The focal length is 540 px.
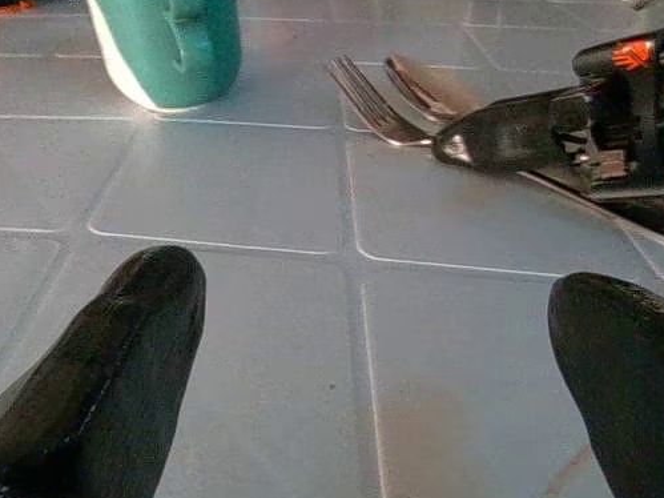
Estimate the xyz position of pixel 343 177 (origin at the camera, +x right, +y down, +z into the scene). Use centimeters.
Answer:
(0.5, -3.2, 24.3)

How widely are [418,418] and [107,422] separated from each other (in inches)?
3.82

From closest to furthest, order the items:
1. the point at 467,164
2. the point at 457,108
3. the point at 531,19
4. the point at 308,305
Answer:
the point at 308,305 → the point at 467,164 → the point at 457,108 → the point at 531,19

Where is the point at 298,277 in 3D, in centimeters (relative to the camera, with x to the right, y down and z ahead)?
(-1.2, 1.0, 18.9)

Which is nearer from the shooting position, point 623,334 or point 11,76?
point 623,334

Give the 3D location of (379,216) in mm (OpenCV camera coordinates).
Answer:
(19, -13, 218)

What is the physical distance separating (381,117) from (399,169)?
49mm

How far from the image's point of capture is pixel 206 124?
0.950 feet

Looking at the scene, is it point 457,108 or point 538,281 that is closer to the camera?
point 538,281

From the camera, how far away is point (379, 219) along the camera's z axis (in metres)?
0.217

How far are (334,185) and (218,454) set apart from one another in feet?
0.436

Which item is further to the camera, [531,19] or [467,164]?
[531,19]

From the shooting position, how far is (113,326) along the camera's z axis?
73 mm

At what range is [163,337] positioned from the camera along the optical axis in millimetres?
80

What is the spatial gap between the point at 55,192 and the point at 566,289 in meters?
0.219

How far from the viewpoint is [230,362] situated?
159 mm

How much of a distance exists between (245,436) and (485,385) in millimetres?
67

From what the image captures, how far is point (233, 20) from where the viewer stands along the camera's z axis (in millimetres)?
294

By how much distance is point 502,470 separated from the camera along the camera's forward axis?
5.15 inches

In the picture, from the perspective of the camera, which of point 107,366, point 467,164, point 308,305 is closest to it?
point 107,366

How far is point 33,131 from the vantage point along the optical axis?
29.0cm

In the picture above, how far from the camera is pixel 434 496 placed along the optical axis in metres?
0.126

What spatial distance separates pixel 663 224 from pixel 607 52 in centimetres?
7.1
